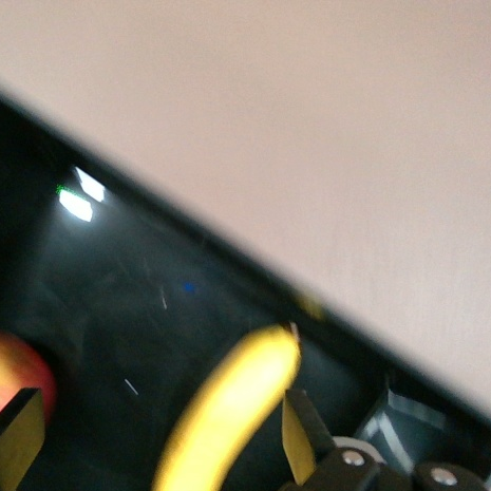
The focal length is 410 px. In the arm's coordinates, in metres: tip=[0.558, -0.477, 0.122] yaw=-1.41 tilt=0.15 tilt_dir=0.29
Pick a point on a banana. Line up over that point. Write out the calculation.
Banana: pixel (243, 390)
Where the gripper would land: (178, 356)
Offset right in the picture ≈ 0.038 m
Offset up in the picture ≈ -0.007 m
Picture right, in the arm's axes = (cos(yaw), sin(yaw)) = (cos(-1.41), sin(-1.41)) = (0.160, -0.987)
Picture up, in the arm's axes = (-sin(yaw), cos(yaw)) = (0.987, 0.160)
Move = offset right · picture right + offset up · picture up = 0.038 · (0.160, -0.987) + (-0.007) · (0.987, 0.160) = (-0.001, -0.039) m
Target = tip + move = (0.558, -0.477) + (-0.001, -0.039) = (0.557, -0.516) m
Length of the move = √((-0.001)² + (-0.039)²) = 0.039 m
Lined up already (within 0.02 m)? 0.039 ≥ 0.02, so no
